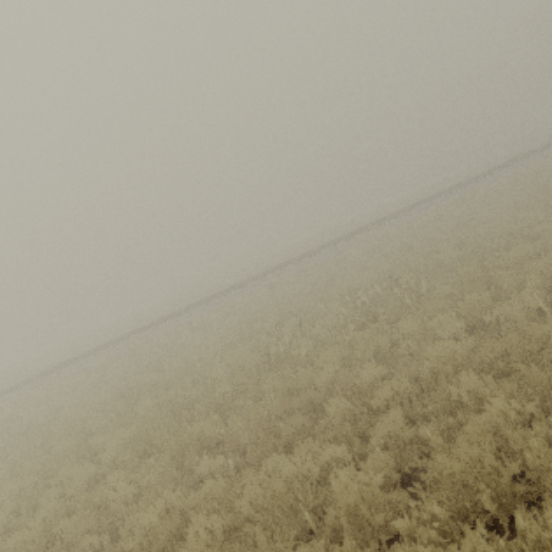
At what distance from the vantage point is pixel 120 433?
11602 millimetres

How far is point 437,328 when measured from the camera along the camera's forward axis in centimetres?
1149

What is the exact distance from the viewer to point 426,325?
11.8 m

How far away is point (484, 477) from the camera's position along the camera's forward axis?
5.91 metres

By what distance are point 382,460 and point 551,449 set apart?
1.75 metres

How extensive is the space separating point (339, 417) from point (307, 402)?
1434 millimetres

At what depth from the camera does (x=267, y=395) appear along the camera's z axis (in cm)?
1169

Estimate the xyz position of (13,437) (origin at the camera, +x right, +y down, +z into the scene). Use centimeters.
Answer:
(-793, 484, 1617)

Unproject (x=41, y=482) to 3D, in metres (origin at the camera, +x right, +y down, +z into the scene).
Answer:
(-4.80, 4.17, 11.10)

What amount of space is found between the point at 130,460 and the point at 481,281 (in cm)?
802

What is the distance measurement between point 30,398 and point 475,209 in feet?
70.7

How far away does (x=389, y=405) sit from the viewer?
848cm

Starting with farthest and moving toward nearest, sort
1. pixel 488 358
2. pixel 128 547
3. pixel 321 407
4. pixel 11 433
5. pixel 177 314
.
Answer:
pixel 177 314
pixel 11 433
pixel 321 407
pixel 488 358
pixel 128 547

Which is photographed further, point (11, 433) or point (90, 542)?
point (11, 433)

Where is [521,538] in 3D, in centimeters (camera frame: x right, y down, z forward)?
(192, 212, 527)

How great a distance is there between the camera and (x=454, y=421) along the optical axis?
296 inches

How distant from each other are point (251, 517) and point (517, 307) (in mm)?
5678

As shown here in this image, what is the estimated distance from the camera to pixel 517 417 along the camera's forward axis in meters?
7.02

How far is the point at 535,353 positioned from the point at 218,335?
1303cm

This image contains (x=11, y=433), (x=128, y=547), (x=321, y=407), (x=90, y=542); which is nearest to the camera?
(x=128, y=547)

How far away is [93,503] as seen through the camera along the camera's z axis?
943cm

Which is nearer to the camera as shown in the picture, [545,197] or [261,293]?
[545,197]

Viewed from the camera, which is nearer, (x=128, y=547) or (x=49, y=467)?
(x=128, y=547)
